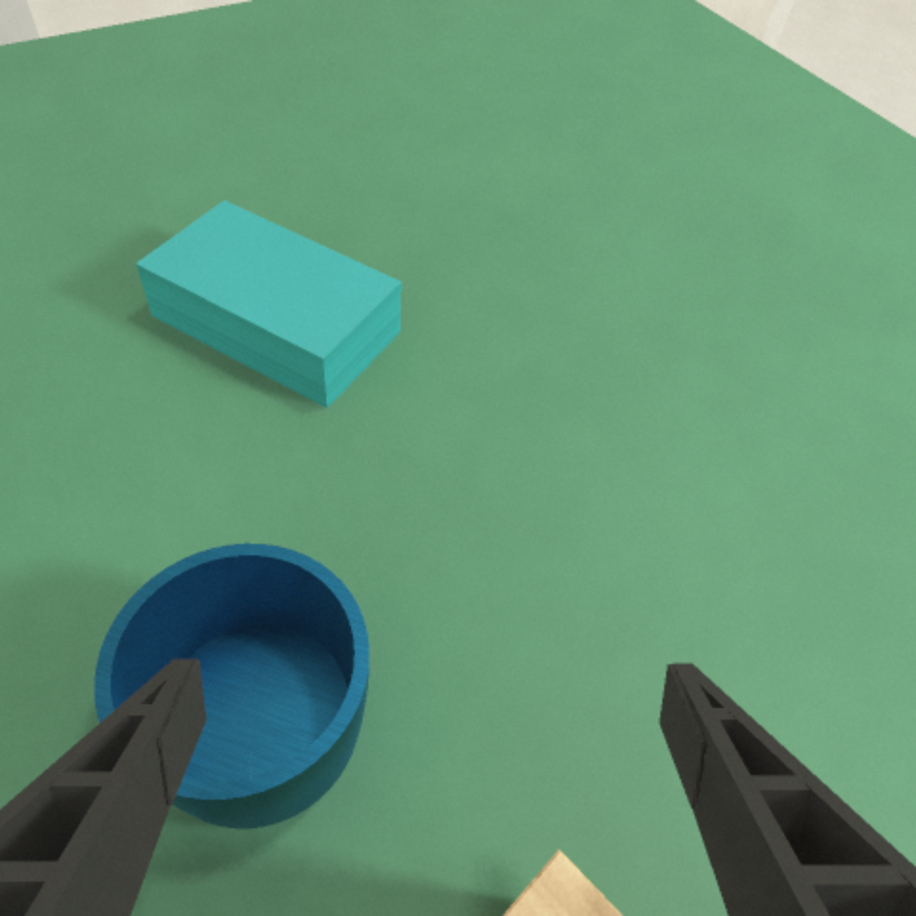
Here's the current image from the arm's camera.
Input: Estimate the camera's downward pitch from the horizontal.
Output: ~52°
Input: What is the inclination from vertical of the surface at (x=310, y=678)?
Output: ~90°
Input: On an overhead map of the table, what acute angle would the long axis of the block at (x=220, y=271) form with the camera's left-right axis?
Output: ~31°
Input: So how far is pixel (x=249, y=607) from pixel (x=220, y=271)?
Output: ~126 mm
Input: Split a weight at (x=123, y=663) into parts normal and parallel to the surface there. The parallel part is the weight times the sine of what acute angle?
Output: ~87°
